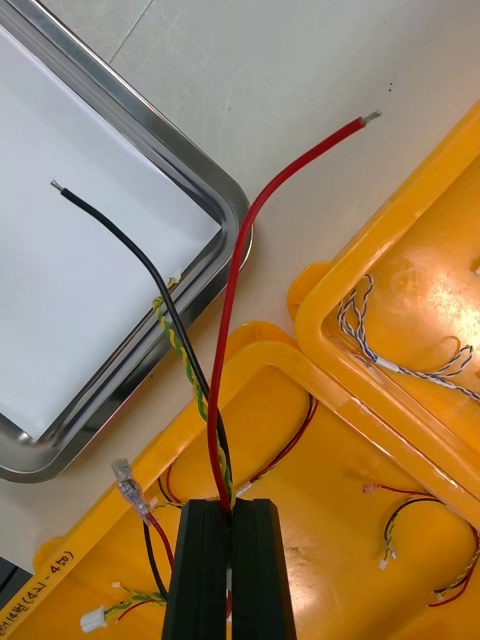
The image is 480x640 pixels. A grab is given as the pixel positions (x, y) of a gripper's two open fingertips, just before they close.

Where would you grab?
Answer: [[282, 130], [318, 193]]

